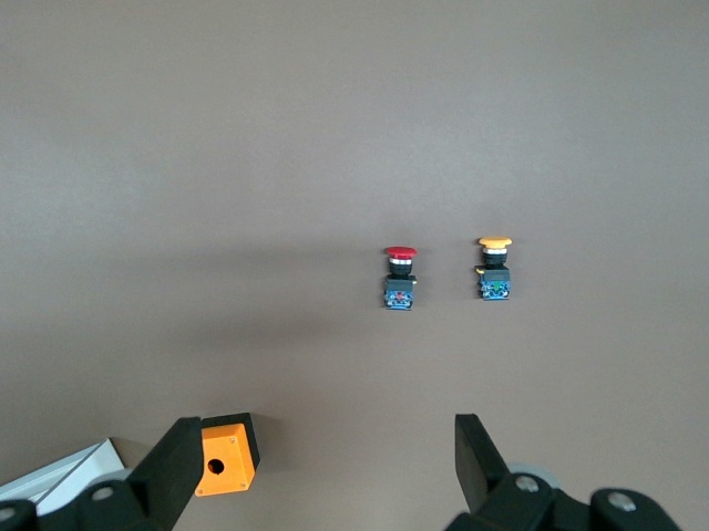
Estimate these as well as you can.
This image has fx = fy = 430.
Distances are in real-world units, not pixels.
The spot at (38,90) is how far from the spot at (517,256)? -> roughly 65.1 cm
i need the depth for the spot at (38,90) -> roughly 54.4 cm
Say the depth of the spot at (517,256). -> roughly 55.1 cm
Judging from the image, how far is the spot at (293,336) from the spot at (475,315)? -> roughly 24.5 cm
